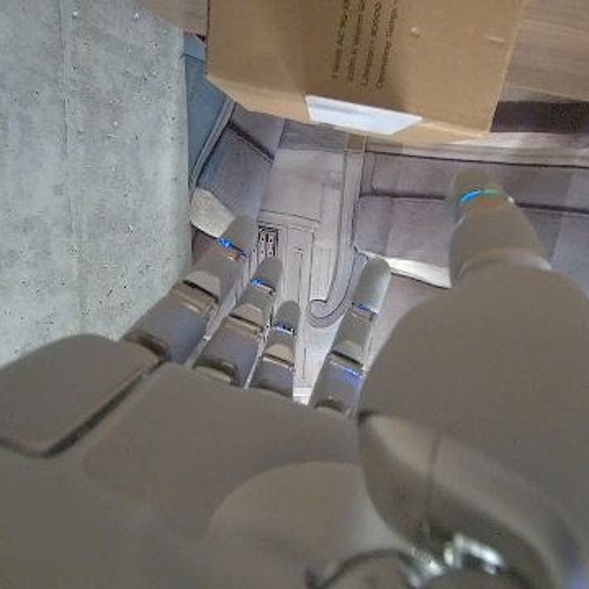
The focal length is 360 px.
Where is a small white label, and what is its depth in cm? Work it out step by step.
Location: (350, 115)
Endpoints: (307, 107), (407, 126)
Size in the image = √((407 - 307)² + (126 - 107)²) = 102 px
Actual size ≈ 5.8 cm
Distance from the camera = focal length · actual size / size in the image = 360 · 5.8 / 102 = 20.5 cm
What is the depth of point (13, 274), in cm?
35.9
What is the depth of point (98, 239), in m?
0.454
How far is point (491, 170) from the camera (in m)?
0.501
